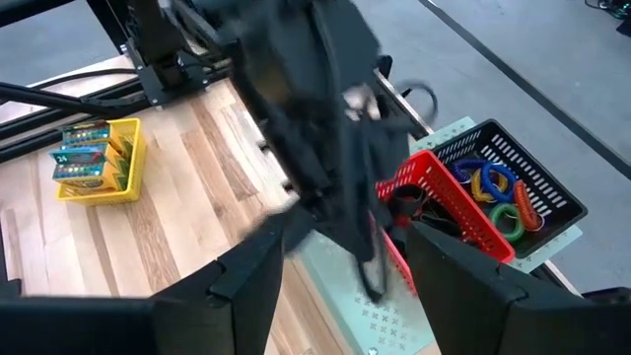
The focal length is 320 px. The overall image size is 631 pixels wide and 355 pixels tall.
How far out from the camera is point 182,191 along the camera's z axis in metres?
0.575

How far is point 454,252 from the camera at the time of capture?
80mm

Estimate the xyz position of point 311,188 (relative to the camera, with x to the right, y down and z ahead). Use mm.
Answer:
(-4, 8, 264)

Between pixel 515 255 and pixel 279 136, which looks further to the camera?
pixel 515 255

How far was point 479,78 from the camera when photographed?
76.02 inches

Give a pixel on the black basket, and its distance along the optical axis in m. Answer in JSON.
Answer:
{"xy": [547, 192], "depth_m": 0.386}

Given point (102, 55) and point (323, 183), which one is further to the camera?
point (102, 55)

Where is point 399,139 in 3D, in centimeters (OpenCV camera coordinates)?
(6.2, -2.9, 23.7)

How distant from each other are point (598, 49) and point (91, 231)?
2854 mm

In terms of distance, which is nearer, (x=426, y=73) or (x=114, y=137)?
(x=114, y=137)

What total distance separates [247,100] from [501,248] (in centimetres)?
30.0

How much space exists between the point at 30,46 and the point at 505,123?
2.788 metres

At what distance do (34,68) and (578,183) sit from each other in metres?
2.983

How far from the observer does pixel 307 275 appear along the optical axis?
50.8 cm

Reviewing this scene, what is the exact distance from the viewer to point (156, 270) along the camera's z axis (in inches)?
19.95

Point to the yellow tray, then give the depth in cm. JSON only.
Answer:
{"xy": [130, 148], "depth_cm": 56.1}

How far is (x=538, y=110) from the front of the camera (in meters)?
1.814

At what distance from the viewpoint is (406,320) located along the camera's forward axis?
351 mm

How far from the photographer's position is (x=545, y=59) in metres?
2.015
